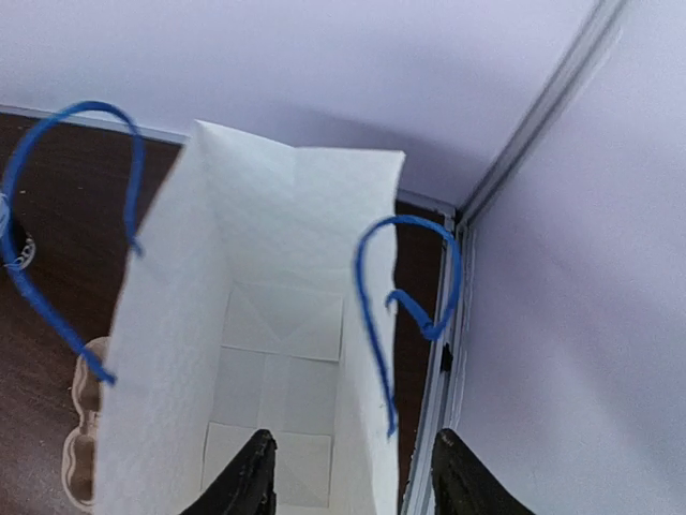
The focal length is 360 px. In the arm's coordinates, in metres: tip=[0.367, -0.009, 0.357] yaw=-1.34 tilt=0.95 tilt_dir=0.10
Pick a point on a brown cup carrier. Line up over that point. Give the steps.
Brown cup carrier: at (79, 444)
Where the gripper would land: (302, 447)
Offset right in the picture ≈ -0.268 m
Offset up in the picture ≈ -0.035 m
Picture right, in the arm's axes = (cos(yaw), sin(yaw)) = (cos(-1.34), sin(-1.34)) = (0.229, -0.973)
Picture up, in the arm's axes = (-sin(yaw), cos(yaw)) = (0.973, 0.229)
Move = offset right × picture right + offset up × picture up = -0.268 × (0.229, -0.973) + (-0.035) × (0.973, 0.229) = (-0.095, 0.253) m
Target = tip + move = (0.367, -0.009) + (-0.095, 0.253) = (0.272, 0.244) m
Distance to move = √((-0.095)² + 0.253²) = 0.270 m
Lined up already (within 0.02 m)? 0.270 ≥ 0.02, so no
